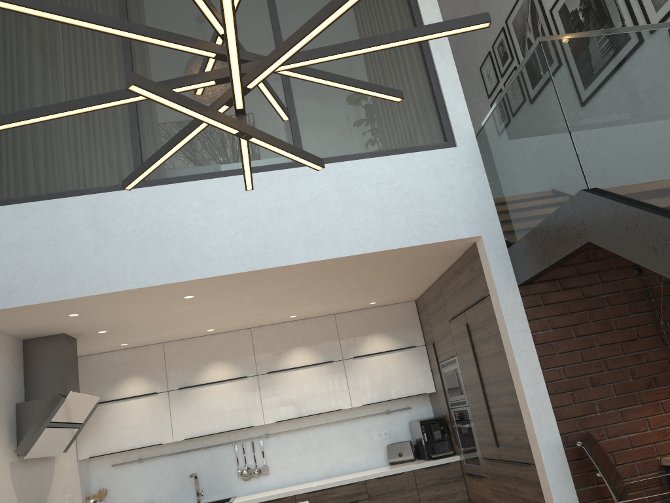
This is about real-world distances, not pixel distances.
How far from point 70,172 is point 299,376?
2.88m

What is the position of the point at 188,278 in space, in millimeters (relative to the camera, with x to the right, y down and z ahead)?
(-959, 178, 3807)

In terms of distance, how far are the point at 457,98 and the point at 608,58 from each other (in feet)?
5.58

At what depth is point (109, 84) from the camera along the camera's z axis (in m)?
4.23

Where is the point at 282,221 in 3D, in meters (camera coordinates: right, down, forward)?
(-0.36, -0.21, 3.99)

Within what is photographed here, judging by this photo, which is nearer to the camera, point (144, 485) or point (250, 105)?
point (250, 105)

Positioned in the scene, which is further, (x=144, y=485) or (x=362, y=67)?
(x=144, y=485)

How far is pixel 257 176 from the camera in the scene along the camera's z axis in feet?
13.3

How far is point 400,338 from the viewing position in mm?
5932

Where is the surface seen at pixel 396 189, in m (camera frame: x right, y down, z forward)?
(0.44, -0.44, 4.14)

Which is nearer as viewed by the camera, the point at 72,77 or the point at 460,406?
the point at 72,77

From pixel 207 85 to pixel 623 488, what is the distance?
135 inches

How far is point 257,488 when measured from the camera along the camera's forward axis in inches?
224

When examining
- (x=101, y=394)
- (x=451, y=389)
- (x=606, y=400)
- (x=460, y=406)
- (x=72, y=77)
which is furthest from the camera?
(x=451, y=389)

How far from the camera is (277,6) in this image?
180 inches

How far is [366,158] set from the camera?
165 inches

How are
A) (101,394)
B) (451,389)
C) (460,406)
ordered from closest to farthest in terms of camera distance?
1. (460,406)
2. (101,394)
3. (451,389)

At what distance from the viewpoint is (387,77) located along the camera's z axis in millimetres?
4467

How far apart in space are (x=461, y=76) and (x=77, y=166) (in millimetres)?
5082

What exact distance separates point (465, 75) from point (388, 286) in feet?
11.5

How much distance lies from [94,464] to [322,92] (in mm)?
4139

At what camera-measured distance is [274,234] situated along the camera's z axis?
395cm

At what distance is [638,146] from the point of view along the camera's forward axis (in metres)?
2.66
